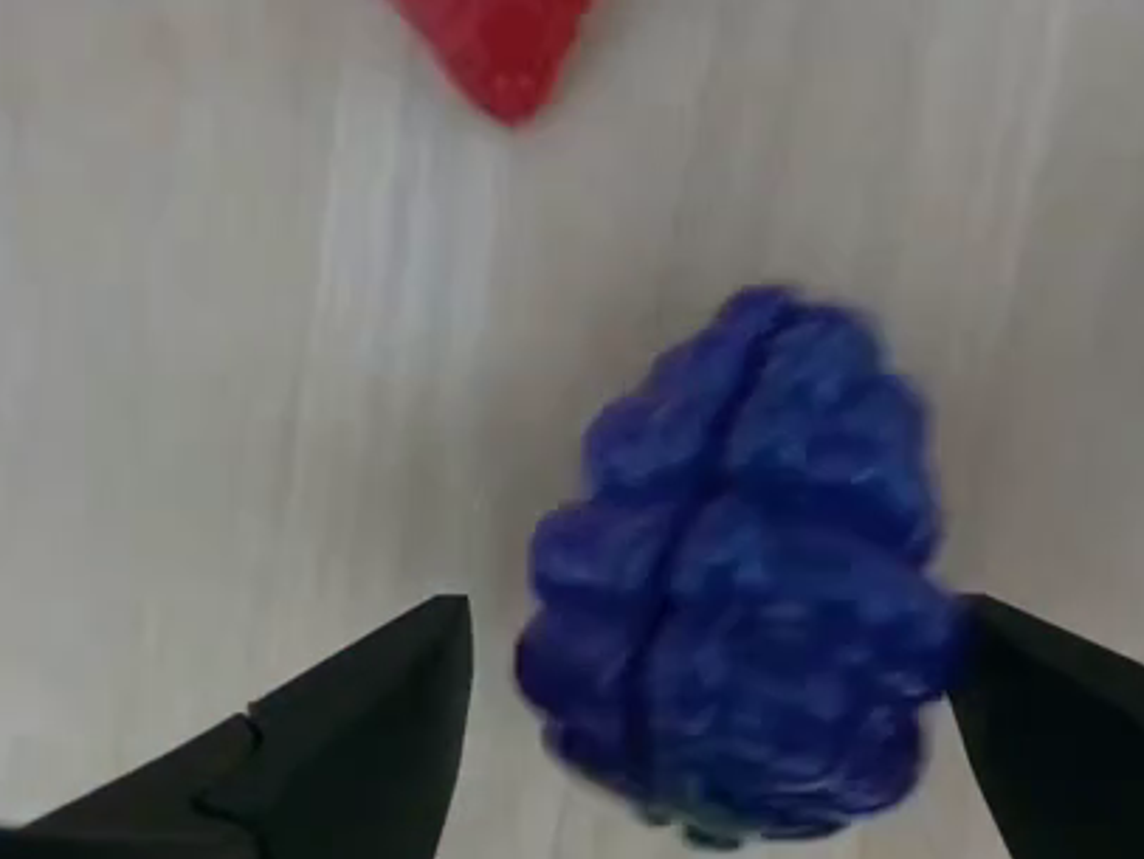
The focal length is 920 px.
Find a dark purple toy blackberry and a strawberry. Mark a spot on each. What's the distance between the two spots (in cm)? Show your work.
Dark purple toy blackberry: at (742, 635), depth ≈ 9.0 cm
Strawberry: at (497, 15), depth ≈ 9.6 cm
Gap in the image plane ≈ 6.9 cm
Depth gap = 9.6 - 9.0 = 0.6 cm
Straight-line distance = √(gap in the image plane² + depth gap²) = √(6.9² + 0.6²) = 6.9 cm
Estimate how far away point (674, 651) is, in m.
0.090
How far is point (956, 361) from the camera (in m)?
0.125
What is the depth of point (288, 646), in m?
0.132
